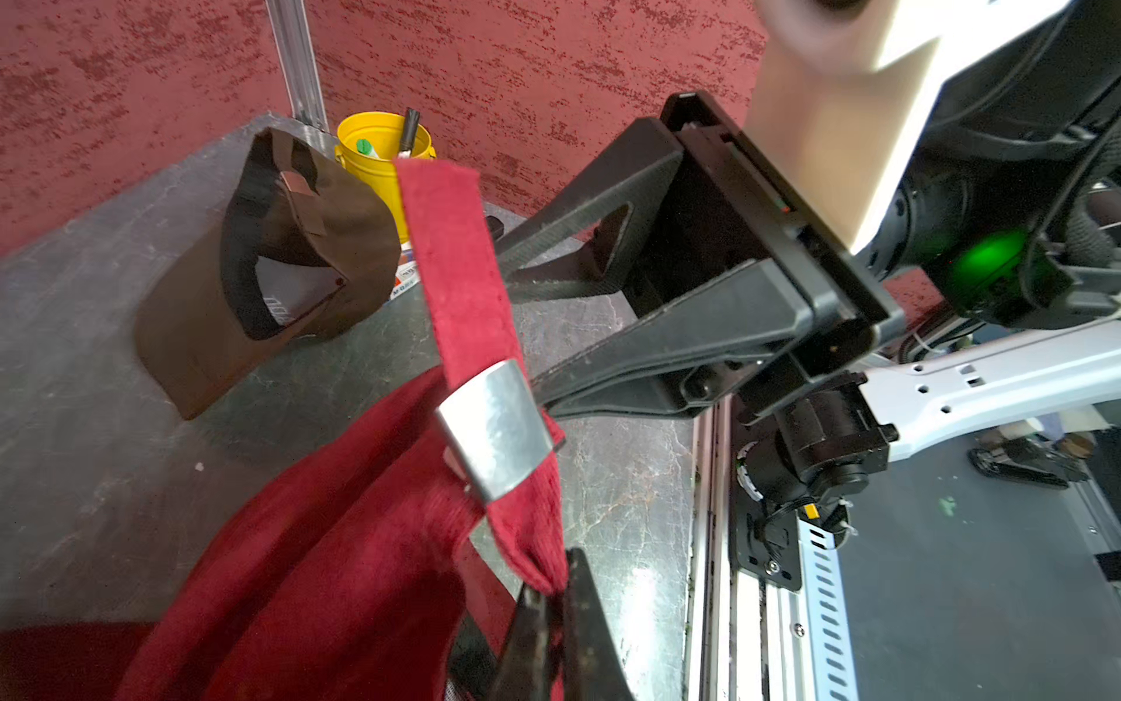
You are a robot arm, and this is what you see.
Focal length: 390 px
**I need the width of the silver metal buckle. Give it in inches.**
0.7

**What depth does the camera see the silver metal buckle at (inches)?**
3.2

